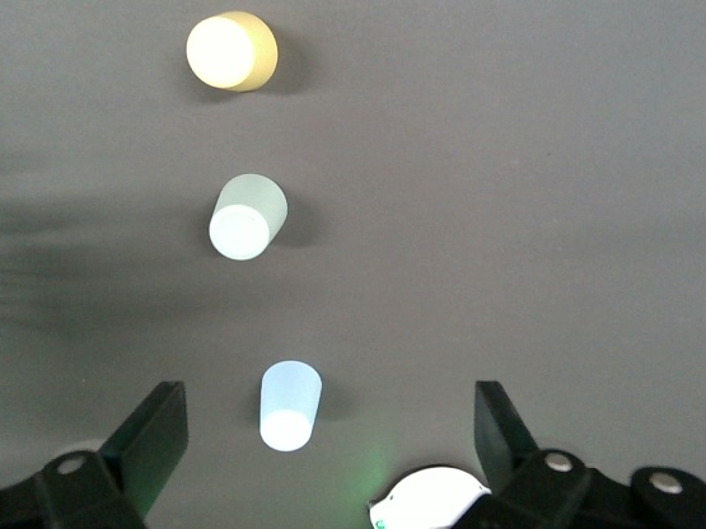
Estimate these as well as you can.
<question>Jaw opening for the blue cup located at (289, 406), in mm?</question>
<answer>Around 68 millimeters</answer>
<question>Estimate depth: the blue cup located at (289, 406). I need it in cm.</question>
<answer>Around 54.7 centimeters</answer>
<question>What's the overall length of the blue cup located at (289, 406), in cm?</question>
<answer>Around 10.6 centimeters</answer>
